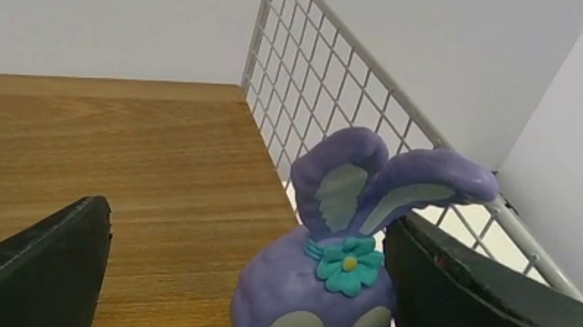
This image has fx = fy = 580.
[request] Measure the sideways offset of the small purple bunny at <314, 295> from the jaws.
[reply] Probably 1.6 cm right.
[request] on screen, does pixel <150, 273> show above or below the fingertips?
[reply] In the photo, pixel <150, 273> is below the fingertips.
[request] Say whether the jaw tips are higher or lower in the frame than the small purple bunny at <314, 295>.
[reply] In the frame, the jaw tips appear higher than the small purple bunny at <314, 295>.
